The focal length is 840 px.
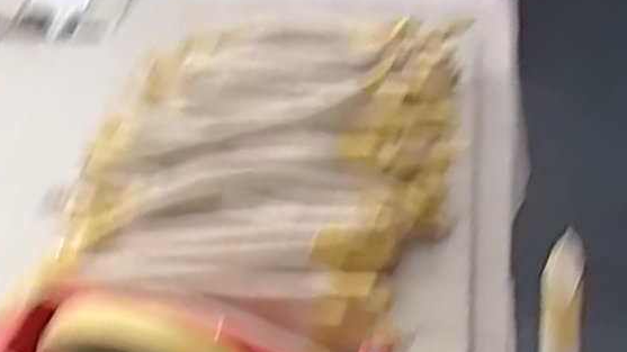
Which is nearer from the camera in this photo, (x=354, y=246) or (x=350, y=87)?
(x=354, y=246)

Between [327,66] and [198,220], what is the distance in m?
0.13

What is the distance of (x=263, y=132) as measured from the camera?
1.674ft

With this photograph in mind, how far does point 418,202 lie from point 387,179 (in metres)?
0.03

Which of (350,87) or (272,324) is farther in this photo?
(350,87)

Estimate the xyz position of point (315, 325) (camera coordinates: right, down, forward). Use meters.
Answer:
(0.001, 0.081, 0.450)

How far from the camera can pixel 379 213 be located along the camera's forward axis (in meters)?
0.48

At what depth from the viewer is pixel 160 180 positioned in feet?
1.66

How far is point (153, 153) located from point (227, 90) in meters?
0.07

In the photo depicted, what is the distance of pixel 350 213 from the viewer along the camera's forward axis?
18.55 inches

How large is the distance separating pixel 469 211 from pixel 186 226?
183 mm

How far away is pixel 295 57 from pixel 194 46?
114 mm

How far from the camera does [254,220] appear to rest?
484 millimetres

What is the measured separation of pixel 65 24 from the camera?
0.81 metres

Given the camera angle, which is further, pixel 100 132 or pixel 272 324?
pixel 100 132

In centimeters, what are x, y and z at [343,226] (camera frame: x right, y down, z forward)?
(1.7, 2.8, 46.1)

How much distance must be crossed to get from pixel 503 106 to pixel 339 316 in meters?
0.31

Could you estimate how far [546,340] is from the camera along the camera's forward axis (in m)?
0.21

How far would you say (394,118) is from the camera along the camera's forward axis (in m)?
0.52

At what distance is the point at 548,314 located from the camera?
21.2 centimetres

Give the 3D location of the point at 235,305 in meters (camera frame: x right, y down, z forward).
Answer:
(-0.042, 0.070, 0.454)
